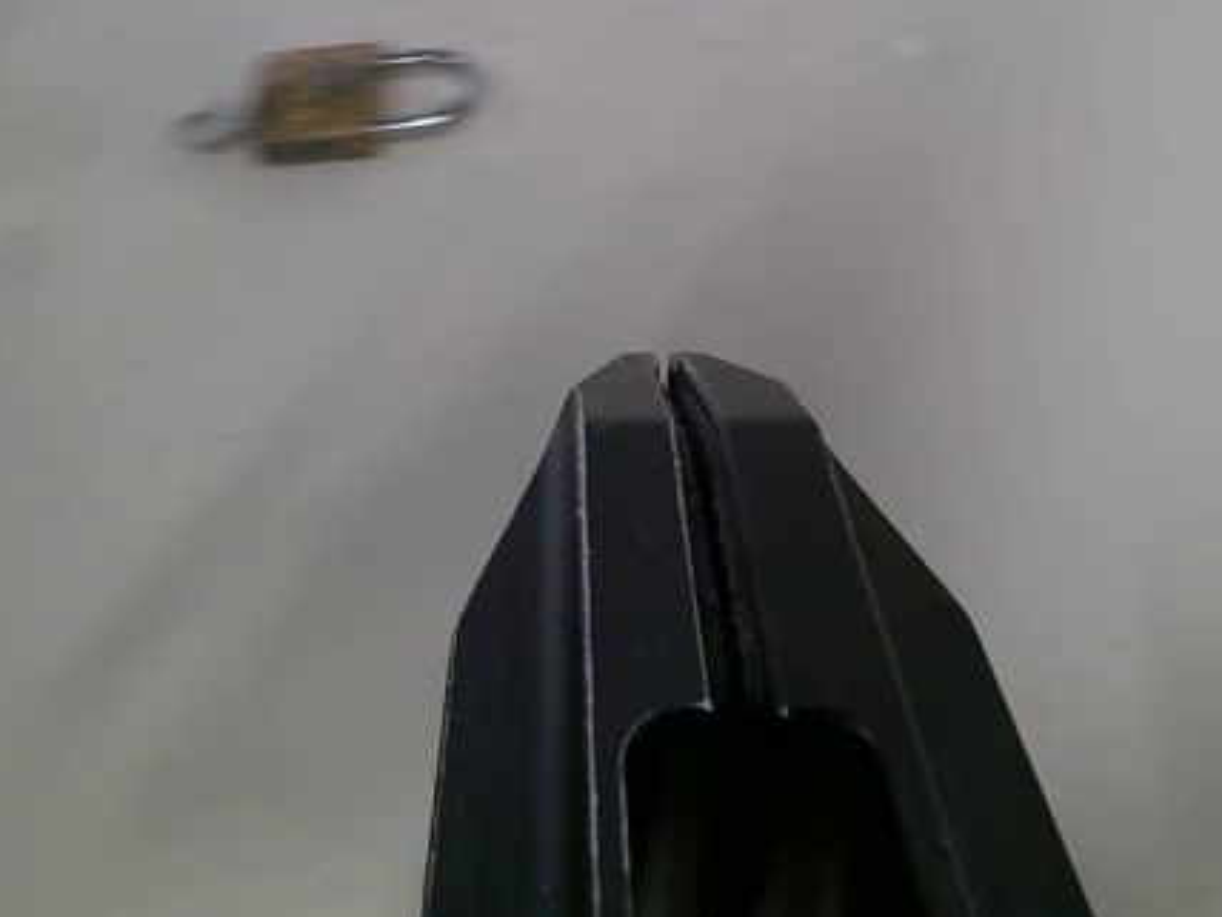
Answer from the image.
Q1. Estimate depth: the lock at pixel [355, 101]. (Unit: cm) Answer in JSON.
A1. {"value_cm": 20.5}

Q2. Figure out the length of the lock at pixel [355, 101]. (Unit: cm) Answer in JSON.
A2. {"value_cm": 5.6}

